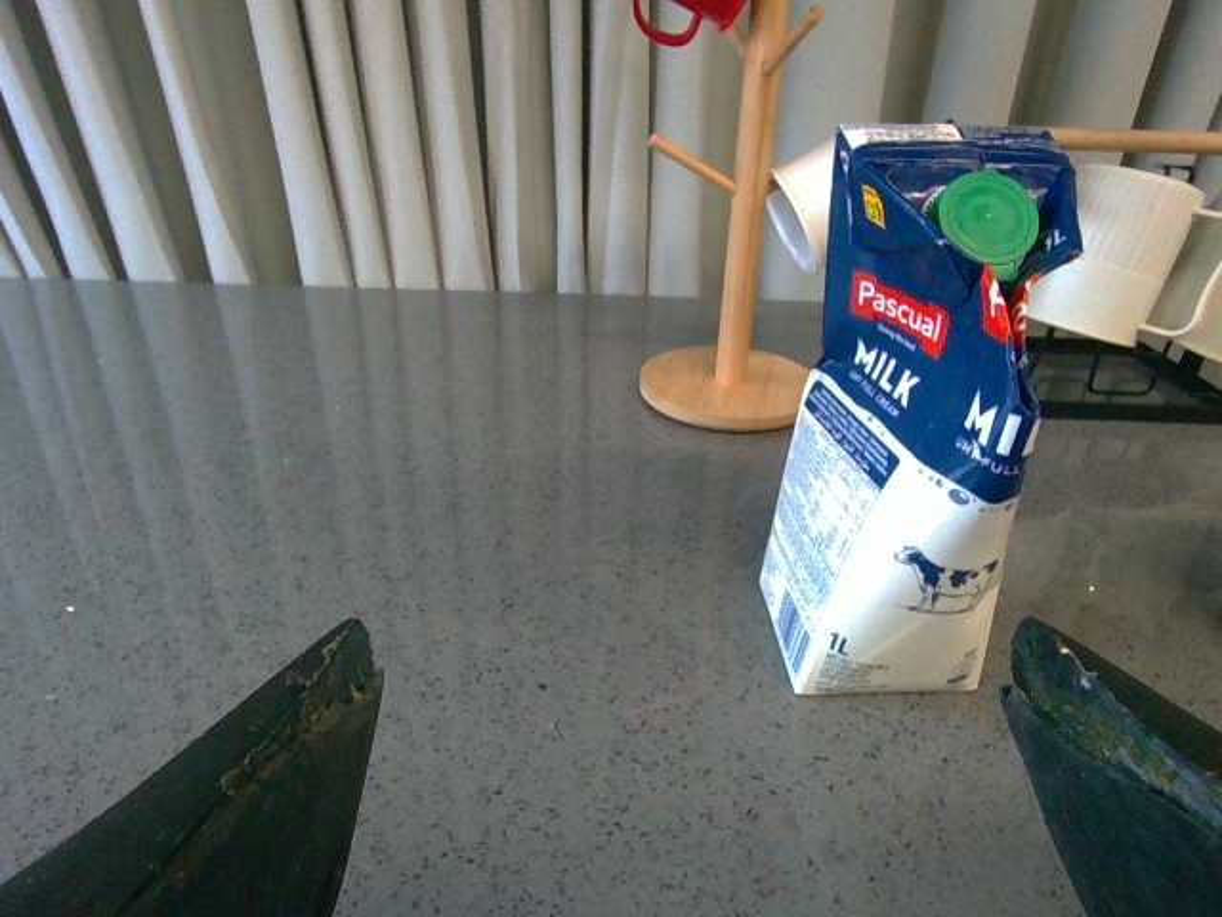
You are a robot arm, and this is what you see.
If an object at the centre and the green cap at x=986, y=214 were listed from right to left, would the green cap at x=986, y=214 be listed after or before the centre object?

Before.

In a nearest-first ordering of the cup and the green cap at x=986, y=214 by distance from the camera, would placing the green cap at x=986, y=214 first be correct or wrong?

Correct.

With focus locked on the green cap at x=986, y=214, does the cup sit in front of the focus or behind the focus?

Behind the focus.

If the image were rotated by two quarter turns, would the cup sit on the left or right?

Left.

